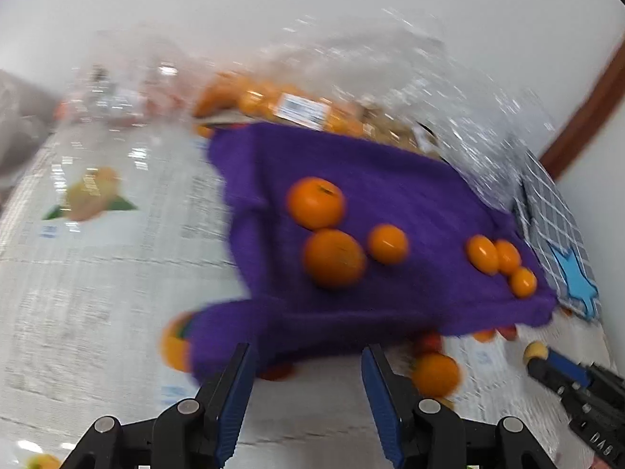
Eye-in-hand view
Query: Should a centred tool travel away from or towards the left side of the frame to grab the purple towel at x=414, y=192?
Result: away from
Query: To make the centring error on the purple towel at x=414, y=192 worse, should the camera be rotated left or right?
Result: left
